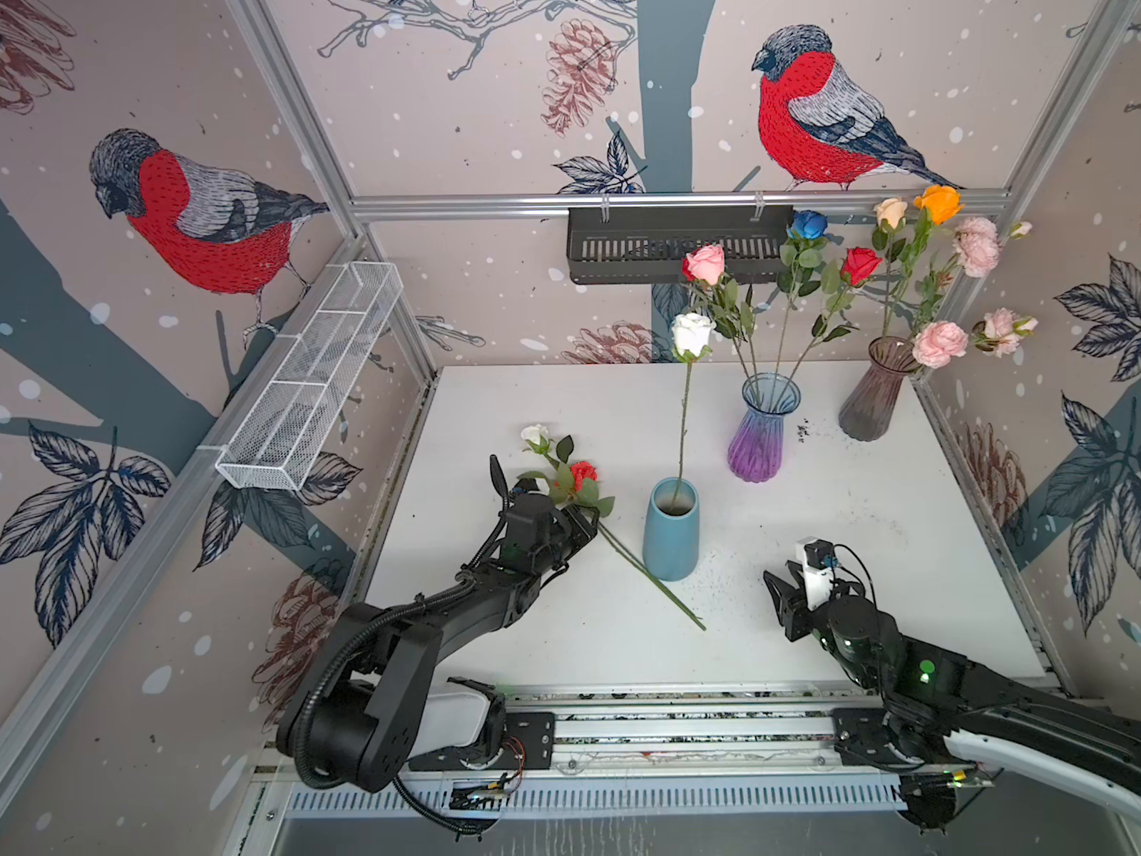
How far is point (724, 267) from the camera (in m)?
0.815
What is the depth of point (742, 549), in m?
0.950
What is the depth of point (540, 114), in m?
0.878
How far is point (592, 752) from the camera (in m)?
0.739
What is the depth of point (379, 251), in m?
1.043
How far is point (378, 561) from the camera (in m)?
0.941
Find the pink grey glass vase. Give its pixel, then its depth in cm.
(866, 412), 107.2 cm
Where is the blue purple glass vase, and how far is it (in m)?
(756, 445), 1.098 m
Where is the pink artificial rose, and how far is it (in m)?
(735, 320), 0.867 m
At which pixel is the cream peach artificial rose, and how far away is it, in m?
(891, 212), 0.901 m
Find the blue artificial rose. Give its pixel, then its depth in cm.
(804, 250), 85.4 cm
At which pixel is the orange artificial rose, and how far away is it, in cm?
(941, 203), 88.5 cm
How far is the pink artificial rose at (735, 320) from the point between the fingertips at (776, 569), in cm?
40.7
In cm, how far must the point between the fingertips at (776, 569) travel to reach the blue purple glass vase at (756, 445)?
33.8
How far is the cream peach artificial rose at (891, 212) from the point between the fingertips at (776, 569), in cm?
64.1
